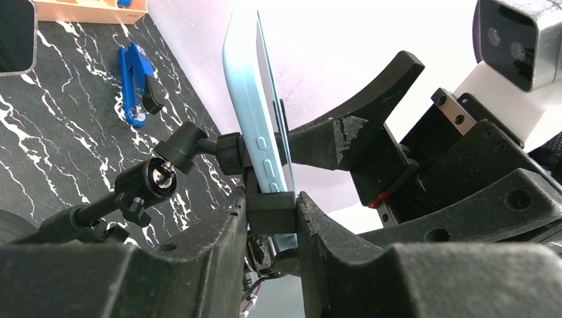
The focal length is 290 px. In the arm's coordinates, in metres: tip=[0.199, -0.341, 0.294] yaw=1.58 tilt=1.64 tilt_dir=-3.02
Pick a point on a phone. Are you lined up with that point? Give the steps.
Phone: pixel (248, 74)
Where the gripper would land if it went straight down: left of the image
Offset right in the image ≈ -0.067 m (as if seen from straight overhead; perspective puts the point's pixel right of the landing spot)
Offset up in the image ≈ -0.015 m
Image right, in the arm's axes = (cos(yaw), sin(yaw)) = (cos(1.58), sin(1.58)) = (-0.009, 1.000)
Image up, in the arm's axes = (-sin(yaw), cos(yaw)) = (-1.000, -0.009)
Move = offset right · image right + offset up · image up = -0.067 · (-0.009, 1.000) + (-0.015) · (-1.000, -0.009) = (0.016, -0.067) m
Goal = tip + move = (0.199, -0.341) + (0.016, -0.067) = (0.215, -0.408) m
Distance to move = √(0.016² + (-0.067)²) = 0.069 m
Lined up (within 0.02 m)? 0.069 ≥ 0.02, so no
